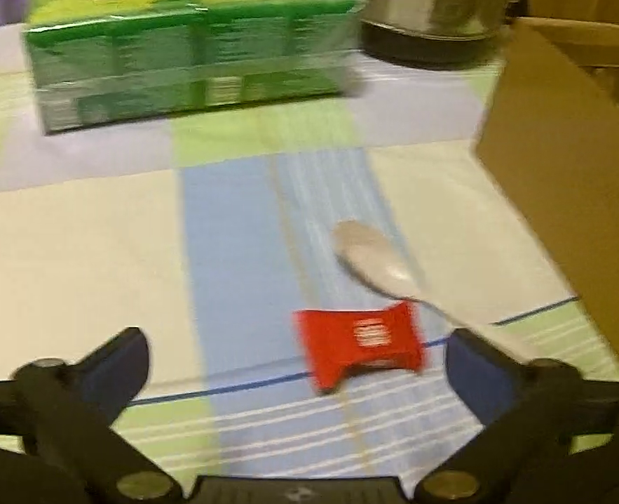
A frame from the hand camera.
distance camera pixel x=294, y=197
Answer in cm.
Around 36.5 cm.
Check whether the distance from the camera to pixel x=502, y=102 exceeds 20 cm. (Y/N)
Y
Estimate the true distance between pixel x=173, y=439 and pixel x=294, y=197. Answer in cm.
roughly 18.7 cm
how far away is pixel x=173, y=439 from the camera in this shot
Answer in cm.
Looks like 24.9 cm.
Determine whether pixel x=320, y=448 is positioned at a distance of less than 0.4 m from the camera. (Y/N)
Y
